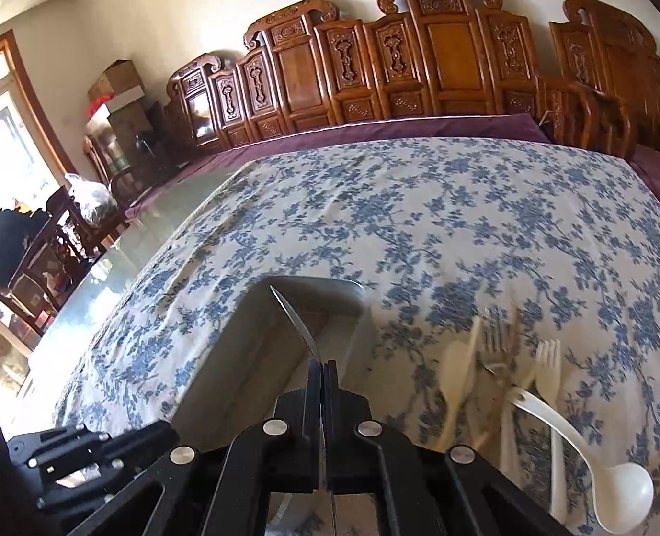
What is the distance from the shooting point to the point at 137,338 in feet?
1.19

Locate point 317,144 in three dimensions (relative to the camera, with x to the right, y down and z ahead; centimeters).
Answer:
(-4.5, -48.9, 109.5)

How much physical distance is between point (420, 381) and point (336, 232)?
0.766ft

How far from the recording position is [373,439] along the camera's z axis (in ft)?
0.23

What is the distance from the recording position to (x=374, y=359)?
0.25 m

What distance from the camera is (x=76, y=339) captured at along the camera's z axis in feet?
1.41

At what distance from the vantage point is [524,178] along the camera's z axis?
390 mm

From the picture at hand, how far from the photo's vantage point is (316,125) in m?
1.31

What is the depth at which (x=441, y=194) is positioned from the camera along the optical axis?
40.8cm

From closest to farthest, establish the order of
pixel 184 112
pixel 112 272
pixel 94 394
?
pixel 94 394 → pixel 112 272 → pixel 184 112

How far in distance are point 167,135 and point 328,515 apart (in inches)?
87.22

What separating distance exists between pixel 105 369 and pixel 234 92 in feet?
5.09

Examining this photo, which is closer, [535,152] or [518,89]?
[535,152]

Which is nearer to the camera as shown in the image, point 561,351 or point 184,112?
point 561,351

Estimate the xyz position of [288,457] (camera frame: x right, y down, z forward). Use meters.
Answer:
(-0.011, 0.050, 0.066)

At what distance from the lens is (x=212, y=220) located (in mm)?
567

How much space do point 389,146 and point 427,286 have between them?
418 mm

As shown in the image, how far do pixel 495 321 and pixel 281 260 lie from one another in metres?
0.27

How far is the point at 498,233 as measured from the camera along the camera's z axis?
0.31 m

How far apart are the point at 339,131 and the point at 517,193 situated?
941 mm

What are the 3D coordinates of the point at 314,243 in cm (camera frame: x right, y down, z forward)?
(-2.1, -3.4, 40.0)

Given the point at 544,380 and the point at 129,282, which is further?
the point at 129,282

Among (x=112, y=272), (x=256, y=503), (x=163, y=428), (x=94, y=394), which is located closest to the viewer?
(x=256, y=503)
